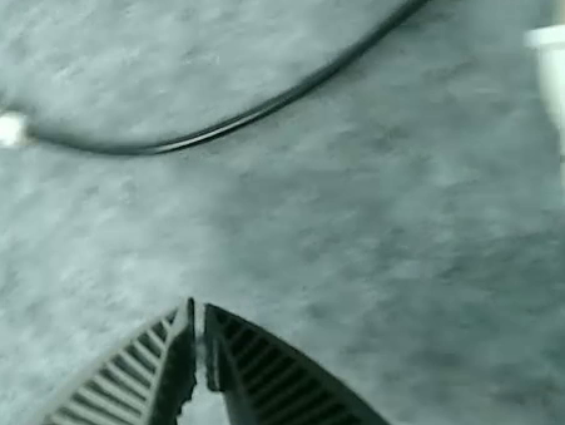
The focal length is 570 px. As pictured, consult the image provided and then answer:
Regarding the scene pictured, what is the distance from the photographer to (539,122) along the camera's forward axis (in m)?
0.12

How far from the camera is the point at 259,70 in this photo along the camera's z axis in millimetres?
136

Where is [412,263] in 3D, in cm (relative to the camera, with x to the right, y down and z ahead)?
(2.9, 1.1, 12.9)

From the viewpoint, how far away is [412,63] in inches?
5.10

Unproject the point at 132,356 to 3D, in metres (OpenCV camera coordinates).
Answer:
(-0.028, 0.027, 0.105)

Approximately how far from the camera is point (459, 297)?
127 mm

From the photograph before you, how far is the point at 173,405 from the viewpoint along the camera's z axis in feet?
0.33

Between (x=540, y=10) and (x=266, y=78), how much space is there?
6.0 centimetres

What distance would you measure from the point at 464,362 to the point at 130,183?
88mm

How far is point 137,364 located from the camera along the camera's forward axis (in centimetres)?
10.1

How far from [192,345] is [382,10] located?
0.280 feet

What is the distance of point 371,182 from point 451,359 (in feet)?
0.14

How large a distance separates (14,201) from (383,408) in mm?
105

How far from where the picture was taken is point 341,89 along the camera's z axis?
0.13 metres

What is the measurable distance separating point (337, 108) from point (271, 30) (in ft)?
0.08

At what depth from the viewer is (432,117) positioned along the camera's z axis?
129mm

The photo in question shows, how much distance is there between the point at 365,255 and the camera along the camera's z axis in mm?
130

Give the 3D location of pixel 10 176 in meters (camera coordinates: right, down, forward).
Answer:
(-0.071, -0.010, 0.146)
